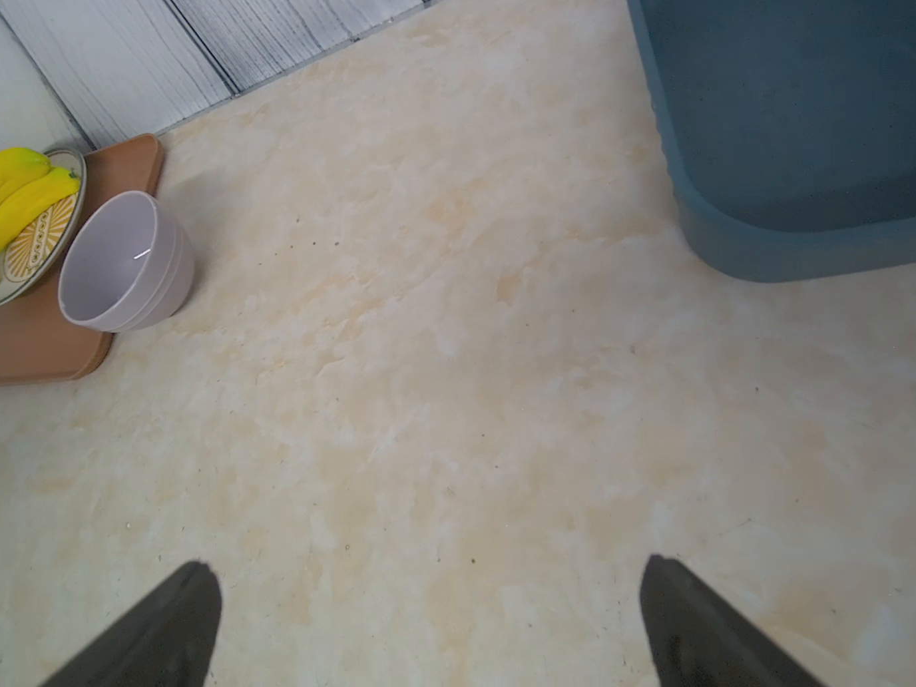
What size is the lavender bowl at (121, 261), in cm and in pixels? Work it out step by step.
Actual size ≈ 11.6 cm
Edge pixels: (82, 327), (172, 215)
Apparent size = √((172 − 82)² + (327 − 215)²) = 144 px
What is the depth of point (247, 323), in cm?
36.4
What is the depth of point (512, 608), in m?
0.226
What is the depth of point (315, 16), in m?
0.438
